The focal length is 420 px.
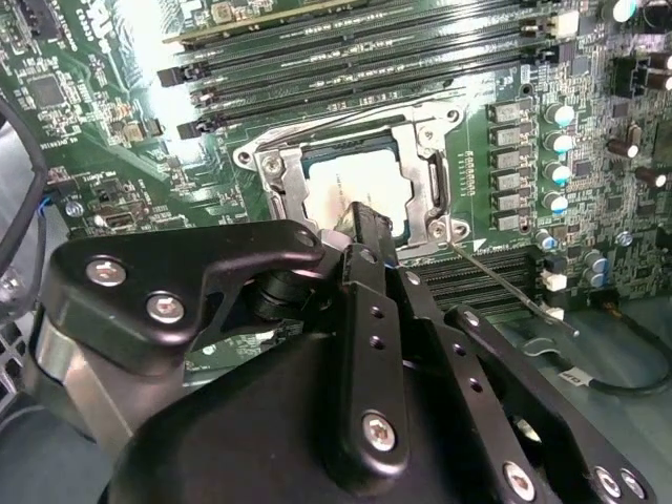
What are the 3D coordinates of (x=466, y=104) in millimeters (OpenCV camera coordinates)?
(58, -64, 181)

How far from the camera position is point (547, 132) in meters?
0.19

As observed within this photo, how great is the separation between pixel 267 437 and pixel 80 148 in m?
0.18

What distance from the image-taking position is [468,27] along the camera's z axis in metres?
0.17

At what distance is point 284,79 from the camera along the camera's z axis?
174mm

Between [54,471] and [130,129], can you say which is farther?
[54,471]

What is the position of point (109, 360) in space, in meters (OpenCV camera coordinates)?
(-0.037, 0.018, 0.067)

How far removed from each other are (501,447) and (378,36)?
0.505 ft

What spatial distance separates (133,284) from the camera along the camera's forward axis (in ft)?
0.23

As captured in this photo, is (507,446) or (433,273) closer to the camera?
(507,446)

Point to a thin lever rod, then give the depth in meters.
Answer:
(504, 280), 0.219 meters

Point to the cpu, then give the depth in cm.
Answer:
(353, 181), 18.8 cm

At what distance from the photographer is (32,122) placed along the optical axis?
183 millimetres

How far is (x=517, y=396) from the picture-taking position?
10.0 centimetres

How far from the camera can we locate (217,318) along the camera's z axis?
0.10m

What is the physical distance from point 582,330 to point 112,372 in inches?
9.08

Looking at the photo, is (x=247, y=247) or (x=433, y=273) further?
(x=433, y=273)

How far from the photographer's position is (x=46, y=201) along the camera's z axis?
180mm

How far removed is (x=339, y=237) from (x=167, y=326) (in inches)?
3.06
